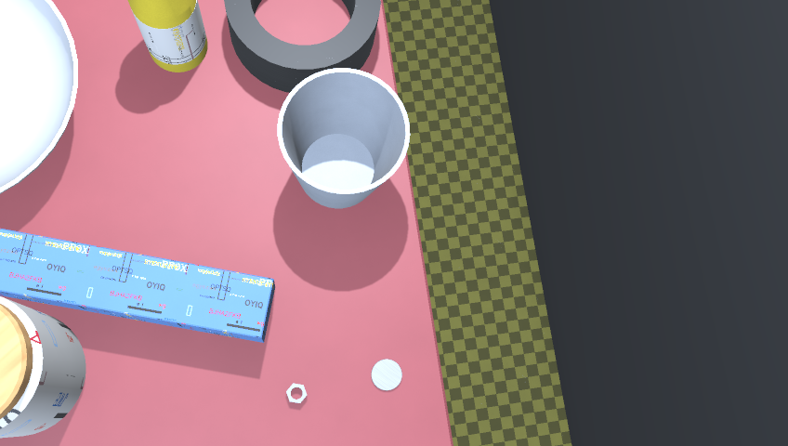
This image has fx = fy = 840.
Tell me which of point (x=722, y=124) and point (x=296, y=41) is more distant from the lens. Point (x=722, y=124)
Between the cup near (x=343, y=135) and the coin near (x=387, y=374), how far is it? 0.181 meters
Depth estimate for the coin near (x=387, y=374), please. 0.602 meters
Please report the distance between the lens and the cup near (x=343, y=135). 0.635 meters
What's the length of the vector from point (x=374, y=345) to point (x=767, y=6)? 0.423 meters
